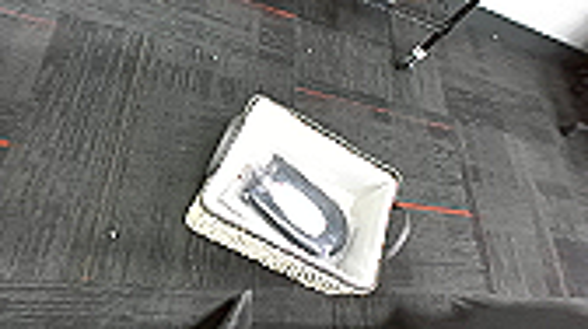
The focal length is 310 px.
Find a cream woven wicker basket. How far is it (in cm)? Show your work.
Pixel: (260, 257)
Edge pixels: (213, 155), (382, 240)
Span in pixels = sqrt((382 - 213)^2 + (240 - 155)^2) = 189 px
Actual span ≈ 39.1 cm
Depth = focal length * actual span / span in pixels = 310 * 39.1 / 189 = 64.1 cm
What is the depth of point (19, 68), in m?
0.672
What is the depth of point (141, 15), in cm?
83.6
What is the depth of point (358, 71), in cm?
108.4
